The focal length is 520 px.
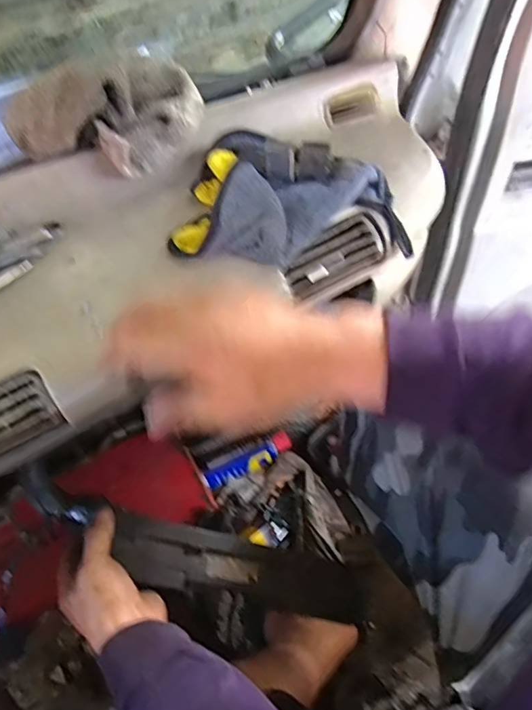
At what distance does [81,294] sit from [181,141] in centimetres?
17.6

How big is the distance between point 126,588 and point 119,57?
0.462 m

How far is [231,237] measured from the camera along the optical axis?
0.455 m

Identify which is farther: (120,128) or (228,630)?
(228,630)

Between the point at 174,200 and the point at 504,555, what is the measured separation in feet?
1.397

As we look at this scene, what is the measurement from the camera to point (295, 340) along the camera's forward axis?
13.04 inches

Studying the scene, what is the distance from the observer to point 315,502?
905 mm

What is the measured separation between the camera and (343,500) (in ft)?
2.955

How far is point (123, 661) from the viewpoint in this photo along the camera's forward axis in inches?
15.95

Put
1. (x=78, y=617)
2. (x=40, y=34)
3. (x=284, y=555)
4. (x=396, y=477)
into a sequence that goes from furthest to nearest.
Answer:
1. (x=40, y=34)
2. (x=284, y=555)
3. (x=396, y=477)
4. (x=78, y=617)

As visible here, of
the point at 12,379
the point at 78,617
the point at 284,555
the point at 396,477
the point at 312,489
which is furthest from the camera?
the point at 312,489

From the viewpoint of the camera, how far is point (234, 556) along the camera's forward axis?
536 millimetres

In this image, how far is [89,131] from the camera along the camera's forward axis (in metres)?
0.481

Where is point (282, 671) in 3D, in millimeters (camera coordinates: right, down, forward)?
(19, 359, 586)

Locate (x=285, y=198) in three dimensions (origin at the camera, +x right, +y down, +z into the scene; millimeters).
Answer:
(18, -143, 477)

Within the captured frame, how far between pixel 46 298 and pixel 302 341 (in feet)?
0.762

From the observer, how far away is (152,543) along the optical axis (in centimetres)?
51.8

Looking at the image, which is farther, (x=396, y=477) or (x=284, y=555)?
(x=284, y=555)

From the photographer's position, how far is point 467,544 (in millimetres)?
452

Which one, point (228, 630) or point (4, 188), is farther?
point (228, 630)

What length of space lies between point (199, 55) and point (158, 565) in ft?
6.236

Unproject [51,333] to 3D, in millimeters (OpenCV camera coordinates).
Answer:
(-173, -17, 416)

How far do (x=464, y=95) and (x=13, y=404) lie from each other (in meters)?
0.576
